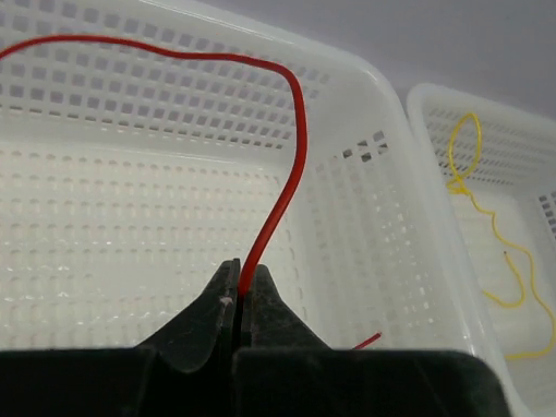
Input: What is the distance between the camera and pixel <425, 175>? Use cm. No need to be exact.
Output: 29 cm
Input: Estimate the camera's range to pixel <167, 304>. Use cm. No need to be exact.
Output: 26 cm
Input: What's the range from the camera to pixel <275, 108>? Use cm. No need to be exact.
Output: 31 cm
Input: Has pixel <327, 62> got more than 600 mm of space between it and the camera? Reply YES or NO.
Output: NO
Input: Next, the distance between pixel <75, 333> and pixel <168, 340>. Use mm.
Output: 181 mm
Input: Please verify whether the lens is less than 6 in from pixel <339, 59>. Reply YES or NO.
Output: NO
